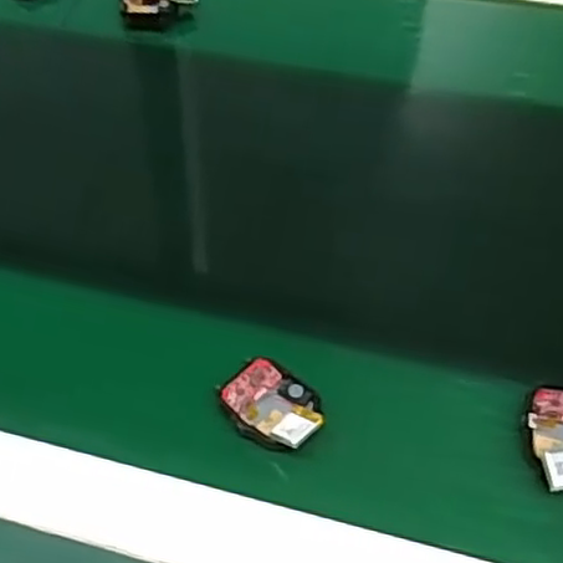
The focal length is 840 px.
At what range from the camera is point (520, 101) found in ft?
1.820

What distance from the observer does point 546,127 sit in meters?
0.546

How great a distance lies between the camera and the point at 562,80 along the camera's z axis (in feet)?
1.829

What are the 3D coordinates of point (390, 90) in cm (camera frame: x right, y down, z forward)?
(6.9, -12.1, 57.1)

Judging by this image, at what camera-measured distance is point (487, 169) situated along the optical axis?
1.777 feet

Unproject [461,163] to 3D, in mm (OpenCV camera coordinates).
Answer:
(110, -71, 547)

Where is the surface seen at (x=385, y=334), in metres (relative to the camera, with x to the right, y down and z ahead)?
(0.063, 0.034, 0.521)

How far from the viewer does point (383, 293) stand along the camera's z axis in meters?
0.531

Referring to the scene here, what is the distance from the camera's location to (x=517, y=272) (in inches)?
20.72

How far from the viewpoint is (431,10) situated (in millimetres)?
597

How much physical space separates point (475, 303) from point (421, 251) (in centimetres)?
4.5

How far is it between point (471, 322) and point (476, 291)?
0.019 m

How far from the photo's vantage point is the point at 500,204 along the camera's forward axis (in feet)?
1.753

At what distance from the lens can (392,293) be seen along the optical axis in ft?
1.740
